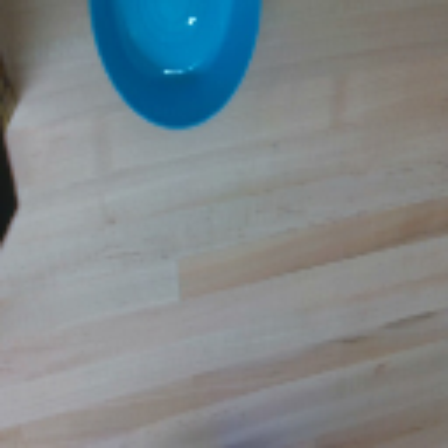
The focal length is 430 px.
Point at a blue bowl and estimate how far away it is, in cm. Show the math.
Pixel: (176, 64)
Edges: (106, 64), (246, 64)
Span in the image = 246 - 106 = 140 px
Real span: about 10.8 cm
Distance = focal length * real span / span in the image = 430 * 10.8 / 140 = 33.2 cm
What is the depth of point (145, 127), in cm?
37.9
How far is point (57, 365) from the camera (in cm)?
43.9
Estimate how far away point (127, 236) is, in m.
0.41
